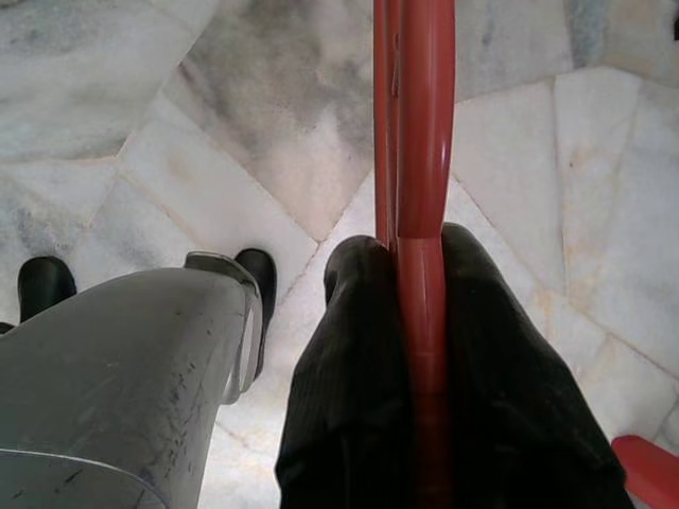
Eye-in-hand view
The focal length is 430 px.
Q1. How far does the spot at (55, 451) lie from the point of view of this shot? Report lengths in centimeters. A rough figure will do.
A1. 10 cm

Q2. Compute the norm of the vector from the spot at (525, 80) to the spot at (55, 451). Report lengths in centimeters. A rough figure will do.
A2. 74 cm

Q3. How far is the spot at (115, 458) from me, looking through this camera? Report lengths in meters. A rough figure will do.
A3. 0.10 m

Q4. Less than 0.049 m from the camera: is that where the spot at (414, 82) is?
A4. nope

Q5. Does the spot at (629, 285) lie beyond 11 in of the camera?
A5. yep

